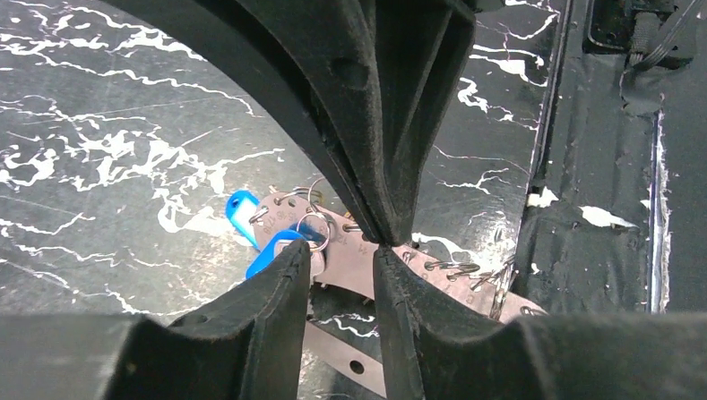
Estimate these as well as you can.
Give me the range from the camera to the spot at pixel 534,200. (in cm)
About 23.9 cm

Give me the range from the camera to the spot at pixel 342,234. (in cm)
About 17.6 cm

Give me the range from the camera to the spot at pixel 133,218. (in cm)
About 24.5 cm

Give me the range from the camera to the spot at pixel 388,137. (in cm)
About 11.4 cm

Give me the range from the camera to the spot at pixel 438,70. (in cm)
About 12.4 cm

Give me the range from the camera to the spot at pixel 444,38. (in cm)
About 12.1 cm

